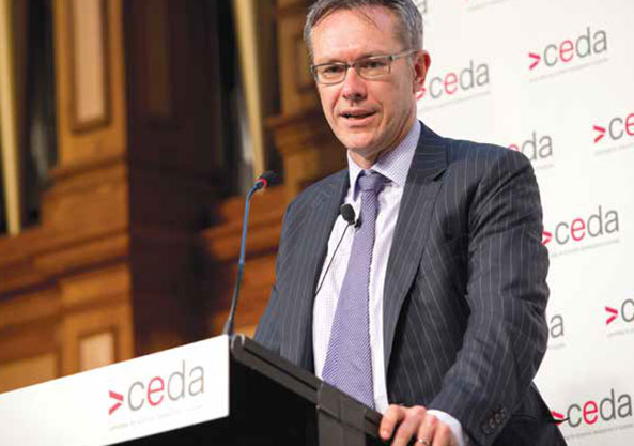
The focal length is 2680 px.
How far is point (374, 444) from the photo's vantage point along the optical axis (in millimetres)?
4475

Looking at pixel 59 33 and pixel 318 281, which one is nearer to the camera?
pixel 318 281

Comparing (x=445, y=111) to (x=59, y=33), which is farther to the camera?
(x=59, y=33)

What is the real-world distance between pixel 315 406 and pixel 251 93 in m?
9.00

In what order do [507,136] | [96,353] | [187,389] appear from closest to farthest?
[187,389], [507,136], [96,353]

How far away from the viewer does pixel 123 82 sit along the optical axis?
507 inches

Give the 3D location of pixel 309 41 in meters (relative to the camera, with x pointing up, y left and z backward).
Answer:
(0.40, 0.02, -5.86)

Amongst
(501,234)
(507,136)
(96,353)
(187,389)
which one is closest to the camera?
(187,389)

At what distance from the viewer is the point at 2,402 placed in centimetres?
457

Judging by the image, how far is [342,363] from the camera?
17.1ft

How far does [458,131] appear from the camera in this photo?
8.47 meters

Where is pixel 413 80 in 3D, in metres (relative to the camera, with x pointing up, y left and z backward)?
(0.31, -0.21, -5.83)

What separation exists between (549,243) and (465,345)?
304cm

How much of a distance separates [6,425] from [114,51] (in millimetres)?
8527

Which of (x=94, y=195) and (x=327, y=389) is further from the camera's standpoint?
(x=94, y=195)

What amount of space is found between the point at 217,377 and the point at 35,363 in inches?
375

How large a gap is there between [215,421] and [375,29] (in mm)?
1566

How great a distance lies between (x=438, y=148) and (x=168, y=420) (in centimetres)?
174

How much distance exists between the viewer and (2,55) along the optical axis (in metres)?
14.2

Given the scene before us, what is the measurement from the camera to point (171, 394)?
13.6 feet

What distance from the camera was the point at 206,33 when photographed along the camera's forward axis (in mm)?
13900

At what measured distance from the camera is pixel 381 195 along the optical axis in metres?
5.71

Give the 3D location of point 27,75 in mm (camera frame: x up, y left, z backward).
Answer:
(785, 1542, -14250)
